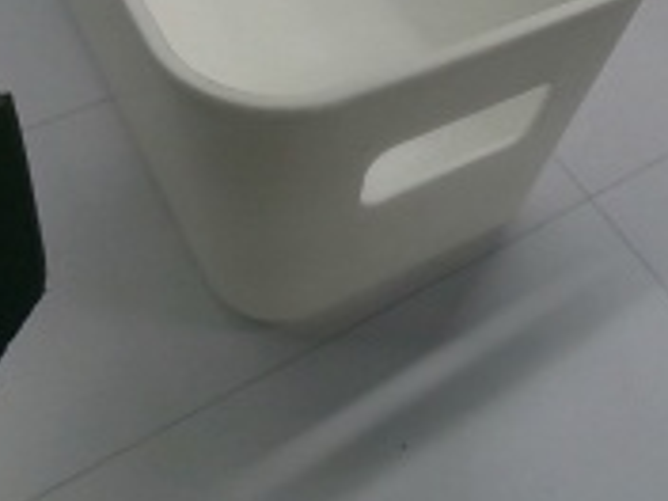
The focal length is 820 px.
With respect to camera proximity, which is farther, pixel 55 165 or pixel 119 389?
pixel 55 165

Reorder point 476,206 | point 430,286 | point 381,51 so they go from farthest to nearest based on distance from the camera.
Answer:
point 381,51, point 430,286, point 476,206

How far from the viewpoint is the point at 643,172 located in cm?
22.7

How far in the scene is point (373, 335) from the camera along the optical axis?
20.0cm

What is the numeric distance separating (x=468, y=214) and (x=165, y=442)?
0.276 ft

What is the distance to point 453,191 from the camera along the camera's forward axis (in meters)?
0.170

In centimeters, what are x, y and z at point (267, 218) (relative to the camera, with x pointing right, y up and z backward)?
(-1.1, 0.6, -14.6)

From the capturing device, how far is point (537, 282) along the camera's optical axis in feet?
0.686

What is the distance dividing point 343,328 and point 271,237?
55 millimetres

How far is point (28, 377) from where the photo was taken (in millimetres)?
192

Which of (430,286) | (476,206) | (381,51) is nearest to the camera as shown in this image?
(476,206)

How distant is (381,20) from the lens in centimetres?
24.7

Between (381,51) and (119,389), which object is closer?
(119,389)

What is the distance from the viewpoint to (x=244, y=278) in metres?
0.172

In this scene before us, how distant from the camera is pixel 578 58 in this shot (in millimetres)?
144

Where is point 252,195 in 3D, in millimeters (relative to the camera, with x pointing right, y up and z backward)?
(-13, 9, -138)

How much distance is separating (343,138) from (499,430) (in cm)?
9.5

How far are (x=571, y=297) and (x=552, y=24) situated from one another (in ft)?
0.321

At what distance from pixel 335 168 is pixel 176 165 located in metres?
0.037

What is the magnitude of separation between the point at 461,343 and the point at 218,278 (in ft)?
0.200

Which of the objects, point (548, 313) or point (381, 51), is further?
point (381, 51)

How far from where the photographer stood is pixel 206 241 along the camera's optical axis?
0.170 m

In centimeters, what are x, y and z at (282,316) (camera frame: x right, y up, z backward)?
(-1.1, -1.5, -19.0)
